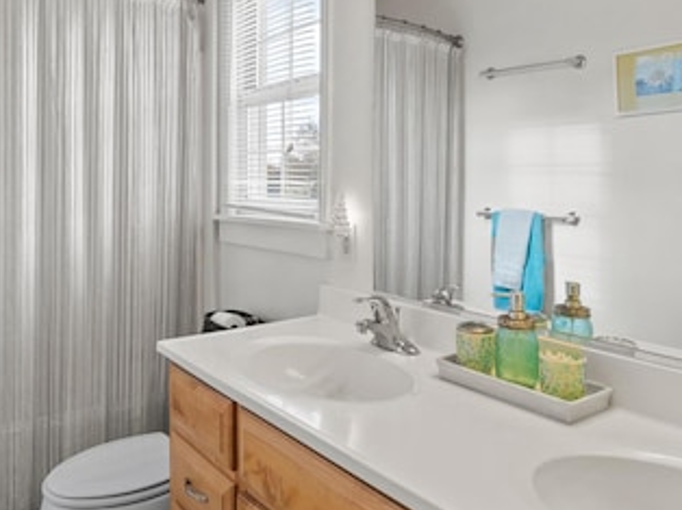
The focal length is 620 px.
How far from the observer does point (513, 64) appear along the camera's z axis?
1399mm

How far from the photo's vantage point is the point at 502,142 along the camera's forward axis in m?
1.43

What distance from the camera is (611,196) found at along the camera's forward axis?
1.27 metres

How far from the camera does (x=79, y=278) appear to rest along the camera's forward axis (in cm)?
216

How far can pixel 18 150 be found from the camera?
1969mm

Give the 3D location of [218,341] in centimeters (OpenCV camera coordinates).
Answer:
(-33, 22, 164)

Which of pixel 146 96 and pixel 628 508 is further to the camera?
pixel 146 96

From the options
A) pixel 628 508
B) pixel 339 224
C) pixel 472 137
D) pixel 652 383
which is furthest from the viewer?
pixel 339 224

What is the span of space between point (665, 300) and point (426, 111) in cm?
68

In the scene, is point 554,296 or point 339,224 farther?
point 339,224

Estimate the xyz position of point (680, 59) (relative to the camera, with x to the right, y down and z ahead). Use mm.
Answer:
(586, -350, 1135)

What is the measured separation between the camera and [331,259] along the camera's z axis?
1923mm

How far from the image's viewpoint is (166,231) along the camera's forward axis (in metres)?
2.36

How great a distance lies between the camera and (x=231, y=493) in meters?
1.39

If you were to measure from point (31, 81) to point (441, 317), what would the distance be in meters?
1.54

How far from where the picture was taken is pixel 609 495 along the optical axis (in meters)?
1.03

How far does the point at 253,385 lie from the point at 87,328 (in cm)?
115

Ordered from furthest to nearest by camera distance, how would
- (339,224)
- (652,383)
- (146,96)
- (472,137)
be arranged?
(146,96)
(339,224)
(472,137)
(652,383)

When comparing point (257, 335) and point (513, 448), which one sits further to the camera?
point (257, 335)

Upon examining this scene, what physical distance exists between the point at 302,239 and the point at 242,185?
435mm

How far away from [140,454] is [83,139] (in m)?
1.08

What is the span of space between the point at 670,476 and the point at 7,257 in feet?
6.20

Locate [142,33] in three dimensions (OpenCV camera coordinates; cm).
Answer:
(-75, -84, 219)
